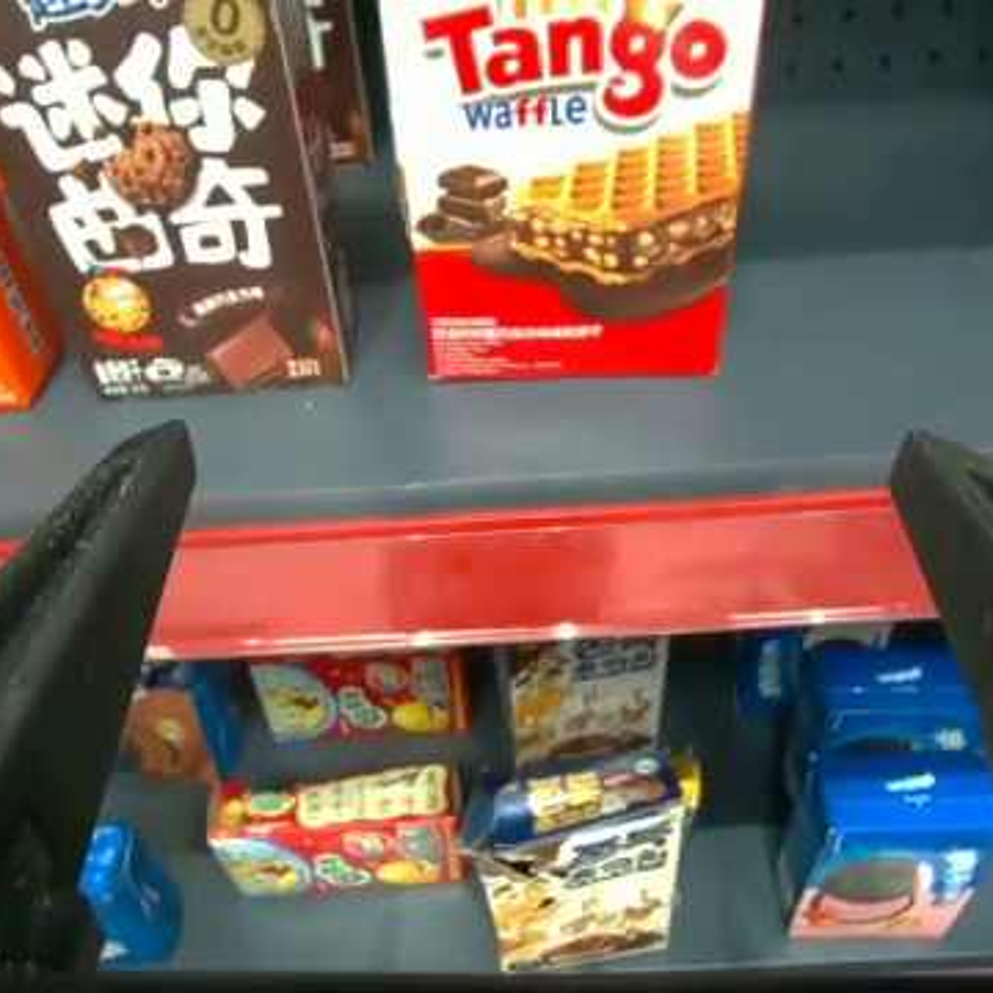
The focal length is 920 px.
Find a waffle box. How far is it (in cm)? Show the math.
Location: (572, 106)
Opposite edges: (404, 190), (740, 190)
Size in pixels = 740 − 404 = 336 px
Actual size ≈ 9.8 cm
Depth = focal length × actual size / size in pixels = 920 × 9.8 / 336 = 26.8 cm
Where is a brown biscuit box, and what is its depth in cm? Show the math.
Location: (155, 142)
Opposite edges: (13, 202), (320, 175)
Size in pixels = √((320 − 13)² + (202 − 175)²) = 308 px
Actual size ≈ 9.2 cm
Depth = focal length × actual size / size in pixels = 920 × 9.2 / 308 = 27.5 cm
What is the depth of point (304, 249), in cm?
27.9
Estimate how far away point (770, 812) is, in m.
0.622
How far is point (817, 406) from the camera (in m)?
0.297
